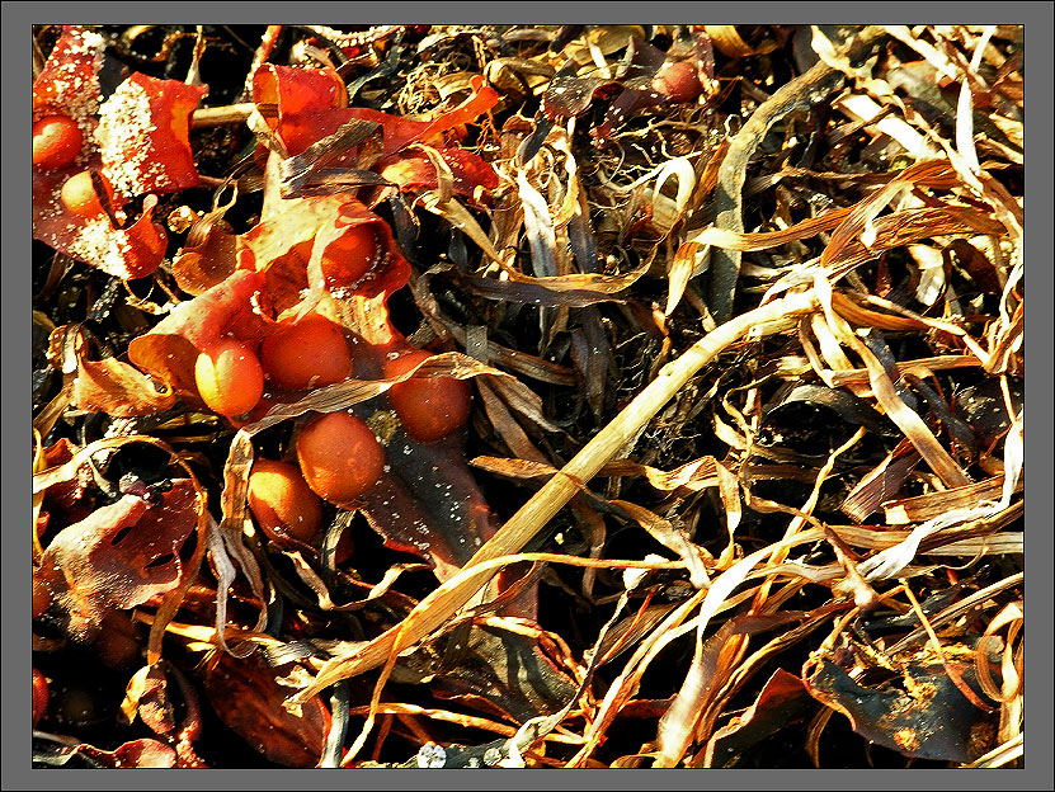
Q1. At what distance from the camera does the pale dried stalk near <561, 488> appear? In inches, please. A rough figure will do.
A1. about 10 inches

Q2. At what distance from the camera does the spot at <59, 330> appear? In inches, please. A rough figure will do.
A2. about 11 inches

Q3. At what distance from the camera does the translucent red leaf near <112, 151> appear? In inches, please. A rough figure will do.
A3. about 11 inches

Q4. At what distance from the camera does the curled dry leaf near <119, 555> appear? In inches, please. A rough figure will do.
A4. about 10 inches

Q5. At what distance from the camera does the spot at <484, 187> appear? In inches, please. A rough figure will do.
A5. about 11 inches

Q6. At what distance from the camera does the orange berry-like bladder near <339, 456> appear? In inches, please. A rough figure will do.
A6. about 10 inches

